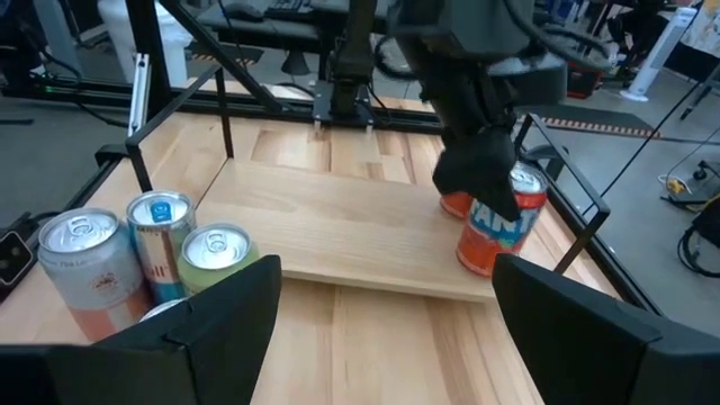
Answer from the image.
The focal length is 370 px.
Depth to the spot at (709, 72), please. roughly 3681 mm
I need to know which is nearer the camera, the spot at (224, 207) or the spot at (698, 192). the spot at (224, 207)
Estimate the camera's range to the shelf plank seen at (336, 235). roughly 438 mm
How far off is the spot at (199, 253) from whoever took this picture? roughly 293 mm
How far do you reckon the shelf plank seen at (336, 235) is from the spot at (602, 208)? roughly 269 mm
Could you estimate how far the spot at (602, 208) is from the camera? roughly 313 mm
What's the range from the camera to the spot at (641, 209)? roughly 2158 mm
camera to the spot at (437, 351) distance pls roughly 385 mm
